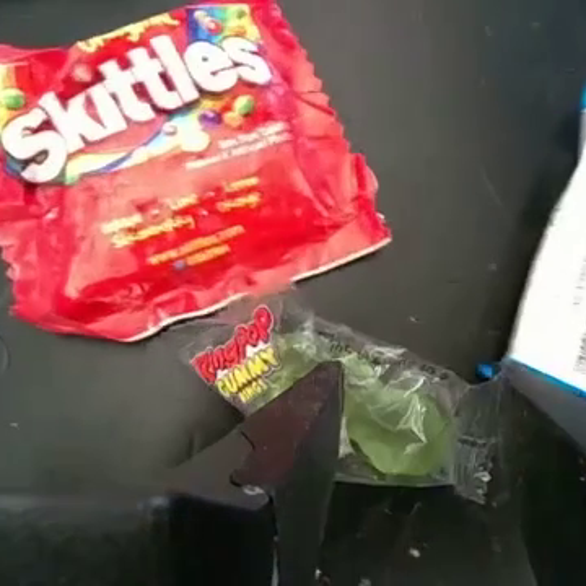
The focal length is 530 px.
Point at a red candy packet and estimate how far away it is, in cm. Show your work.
Pixel: (173, 188)
Edge pixels: (106, 35), (207, 312)
Span in the image = √((207 − 106)² + (312 − 35)²) = 295 px
Physical span ≈ 6.0 cm
Depth = focal length × physical span ÷ span in the image = 530 × 6.0 ÷ 295 = 10.8 cm
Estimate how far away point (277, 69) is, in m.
0.120
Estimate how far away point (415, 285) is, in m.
0.129
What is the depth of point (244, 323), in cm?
11.5
